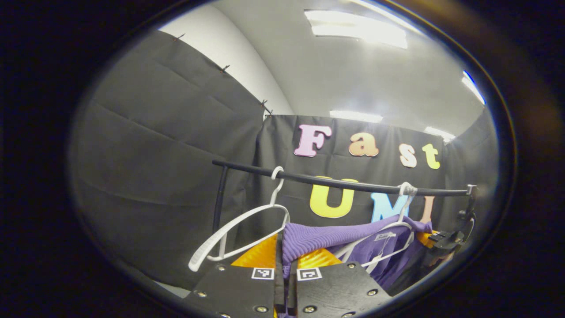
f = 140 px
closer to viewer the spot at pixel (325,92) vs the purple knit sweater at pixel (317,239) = purple knit sweater at pixel (317,239)
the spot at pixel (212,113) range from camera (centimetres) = 81.1
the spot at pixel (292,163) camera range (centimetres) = 104.1
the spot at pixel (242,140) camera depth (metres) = 1.054
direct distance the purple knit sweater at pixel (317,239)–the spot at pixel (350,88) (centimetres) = 239.3
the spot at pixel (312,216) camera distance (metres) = 0.822
